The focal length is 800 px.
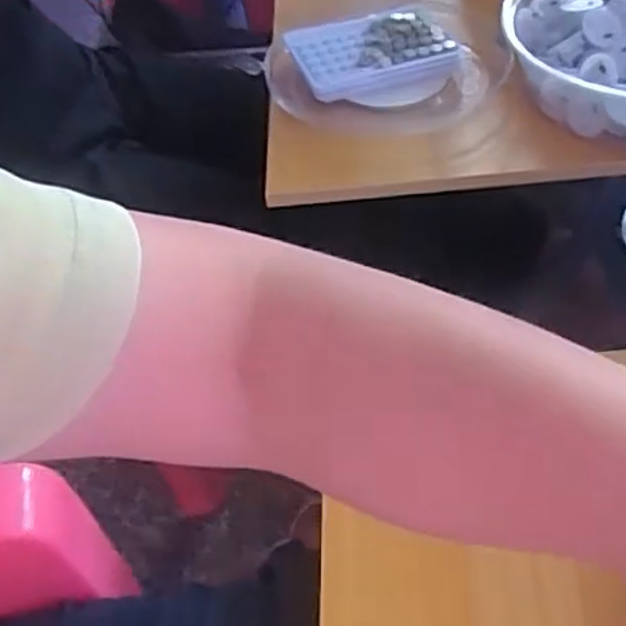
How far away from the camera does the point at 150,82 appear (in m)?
1.043

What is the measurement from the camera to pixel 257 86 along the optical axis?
3.281 ft

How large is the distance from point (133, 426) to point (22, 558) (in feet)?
0.778

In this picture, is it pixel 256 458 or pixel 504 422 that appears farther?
pixel 256 458

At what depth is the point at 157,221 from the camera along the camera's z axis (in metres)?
0.277

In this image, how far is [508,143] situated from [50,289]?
16.93 inches

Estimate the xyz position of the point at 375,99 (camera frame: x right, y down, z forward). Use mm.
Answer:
(52, -176, 643)

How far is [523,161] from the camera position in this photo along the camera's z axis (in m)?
0.571

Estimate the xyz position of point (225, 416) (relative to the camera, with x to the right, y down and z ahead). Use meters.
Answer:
(-0.028, 0.035, 0.284)

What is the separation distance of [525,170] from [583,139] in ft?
0.181

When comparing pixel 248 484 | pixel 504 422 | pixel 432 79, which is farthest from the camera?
pixel 248 484

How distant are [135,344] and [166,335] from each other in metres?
0.011

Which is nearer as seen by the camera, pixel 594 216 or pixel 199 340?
pixel 199 340

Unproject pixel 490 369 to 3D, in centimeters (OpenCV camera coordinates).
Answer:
(5.5, 1.7, 24.1)

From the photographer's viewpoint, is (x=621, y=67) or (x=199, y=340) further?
(x=621, y=67)

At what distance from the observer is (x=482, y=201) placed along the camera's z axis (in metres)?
0.771

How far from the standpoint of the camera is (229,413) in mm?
283

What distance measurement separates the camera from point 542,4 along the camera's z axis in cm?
62.1

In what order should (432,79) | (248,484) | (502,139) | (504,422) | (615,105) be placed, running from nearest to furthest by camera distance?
(504,422) → (615,105) → (502,139) → (432,79) → (248,484)

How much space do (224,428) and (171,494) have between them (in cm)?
83.4

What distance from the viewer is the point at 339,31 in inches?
27.36

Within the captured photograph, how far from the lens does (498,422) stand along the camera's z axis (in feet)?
0.780

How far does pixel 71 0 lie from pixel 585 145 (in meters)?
1.226
